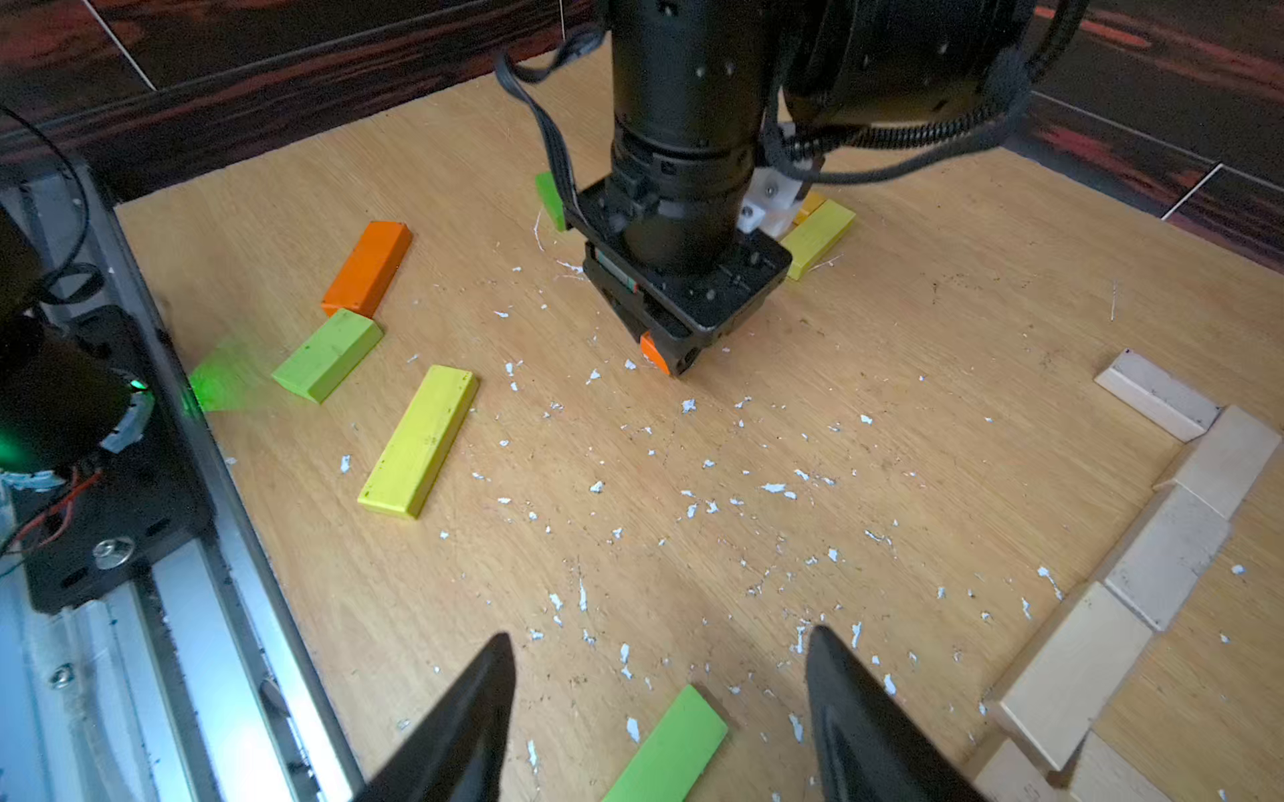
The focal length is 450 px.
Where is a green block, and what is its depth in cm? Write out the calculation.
Pixel: (309, 374)
Endpoints: (310, 337), (347, 373)
Size in pixels = √((347 − 310)² + (373 − 337)²) = 52 px
True size ≈ 3.4 cm
Distance = focal length × true size / size in pixels = 450 × 3.4 / 52 = 29.4 cm
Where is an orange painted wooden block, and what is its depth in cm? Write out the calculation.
Pixel: (363, 279)
Endpoints: (346, 260), (390, 282)
Size in pixels = √((390 − 346)² + (282 − 260)²) = 49 px
True size ≈ 3.6 cm
Distance = focal length × true size / size in pixels = 450 × 3.6 / 49 = 33.1 cm
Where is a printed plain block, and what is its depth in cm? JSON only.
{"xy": [1063, 678], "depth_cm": 21.1}
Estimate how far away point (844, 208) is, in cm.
39.3
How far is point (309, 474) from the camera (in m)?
0.267
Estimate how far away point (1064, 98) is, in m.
0.441
